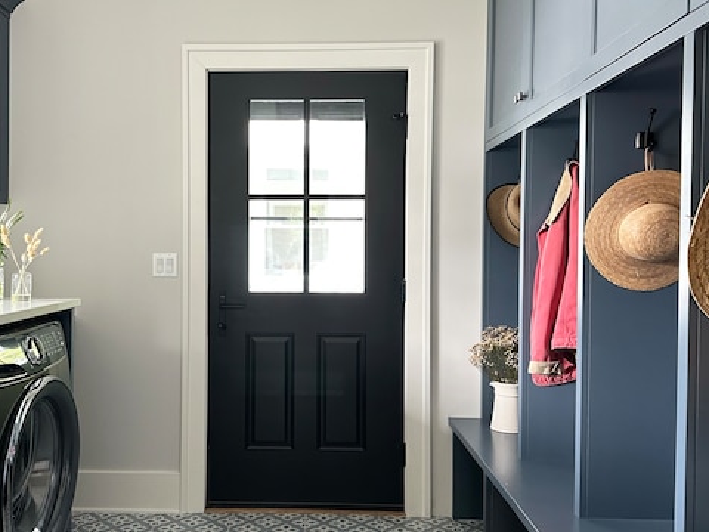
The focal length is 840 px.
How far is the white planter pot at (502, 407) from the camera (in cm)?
321.3
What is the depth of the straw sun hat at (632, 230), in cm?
210.0
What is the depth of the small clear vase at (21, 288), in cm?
314.3
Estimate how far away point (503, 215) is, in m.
3.389
